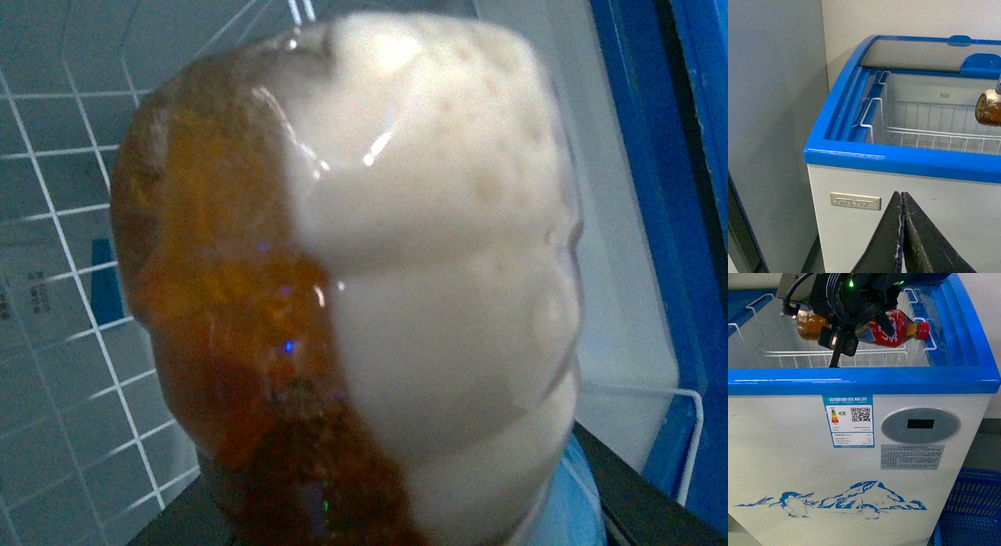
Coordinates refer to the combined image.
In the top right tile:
How far are the pincers' tips from the drink located at column 997, row 109?
Approximately 28.7 centimetres.
How far are the pincers' tips from the fridge located at column 927, row 165?
Approximately 18.8 centimetres.
